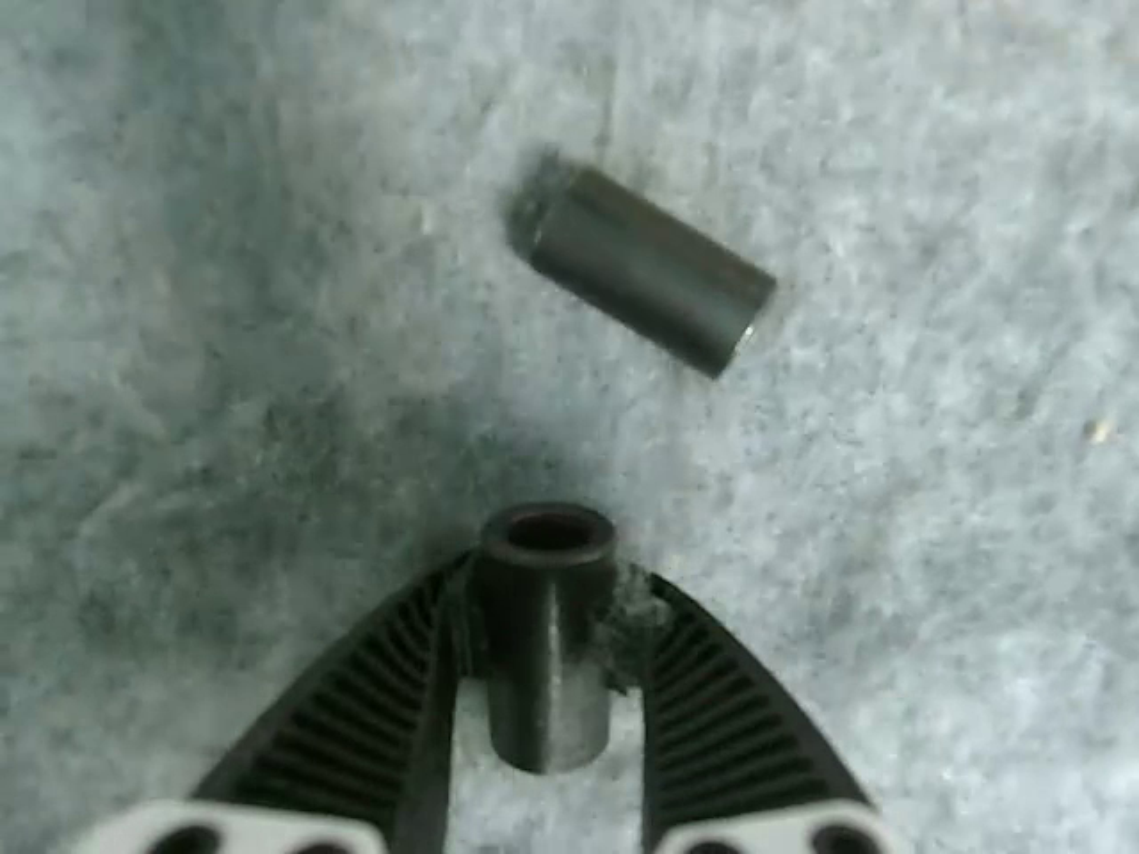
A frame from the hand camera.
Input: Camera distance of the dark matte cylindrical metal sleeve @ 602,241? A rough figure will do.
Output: 4in
